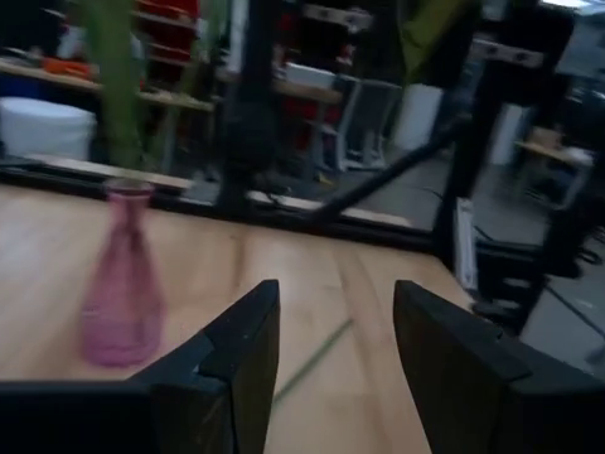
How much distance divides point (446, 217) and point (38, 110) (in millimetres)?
2329

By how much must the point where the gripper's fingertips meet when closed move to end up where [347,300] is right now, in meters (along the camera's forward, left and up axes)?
(0.396, -0.045, -0.071)

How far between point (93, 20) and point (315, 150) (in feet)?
9.163

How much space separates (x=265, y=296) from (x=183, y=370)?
0.034 meters

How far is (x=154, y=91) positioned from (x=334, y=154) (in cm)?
128.8

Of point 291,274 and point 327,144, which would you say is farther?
point 327,144

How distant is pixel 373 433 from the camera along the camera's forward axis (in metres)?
0.320

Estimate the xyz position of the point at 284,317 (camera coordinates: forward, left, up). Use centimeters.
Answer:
(44.6, 2.0, -9.8)

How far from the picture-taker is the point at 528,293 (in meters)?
0.734

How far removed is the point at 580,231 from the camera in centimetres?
69.8

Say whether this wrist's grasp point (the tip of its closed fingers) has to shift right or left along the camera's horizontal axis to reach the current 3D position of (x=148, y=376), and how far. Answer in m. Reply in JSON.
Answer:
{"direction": "left", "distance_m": 0.033}

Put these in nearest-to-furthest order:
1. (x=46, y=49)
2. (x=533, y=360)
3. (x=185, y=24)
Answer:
(x=533, y=360)
(x=46, y=49)
(x=185, y=24)

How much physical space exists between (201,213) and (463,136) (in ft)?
1.422

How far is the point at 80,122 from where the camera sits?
7.478 ft

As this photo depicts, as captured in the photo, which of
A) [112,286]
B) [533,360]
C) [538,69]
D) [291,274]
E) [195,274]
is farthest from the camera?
[291,274]

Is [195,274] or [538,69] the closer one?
[538,69]

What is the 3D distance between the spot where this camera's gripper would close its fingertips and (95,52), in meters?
0.225

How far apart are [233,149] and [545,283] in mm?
599

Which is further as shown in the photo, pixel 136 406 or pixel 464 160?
pixel 464 160

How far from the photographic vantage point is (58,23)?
2.964 meters

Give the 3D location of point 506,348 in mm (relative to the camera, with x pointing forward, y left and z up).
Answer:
(68, -34, -21)

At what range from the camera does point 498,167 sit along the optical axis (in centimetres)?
475.9

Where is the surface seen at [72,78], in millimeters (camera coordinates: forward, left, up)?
(2459, 1390, 895)

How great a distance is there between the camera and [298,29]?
31.2cm

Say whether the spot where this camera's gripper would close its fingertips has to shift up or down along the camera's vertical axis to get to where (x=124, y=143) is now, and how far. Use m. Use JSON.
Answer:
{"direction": "up", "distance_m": 0.077}

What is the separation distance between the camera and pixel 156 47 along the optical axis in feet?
10.393

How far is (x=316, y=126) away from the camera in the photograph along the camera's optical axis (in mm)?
2827
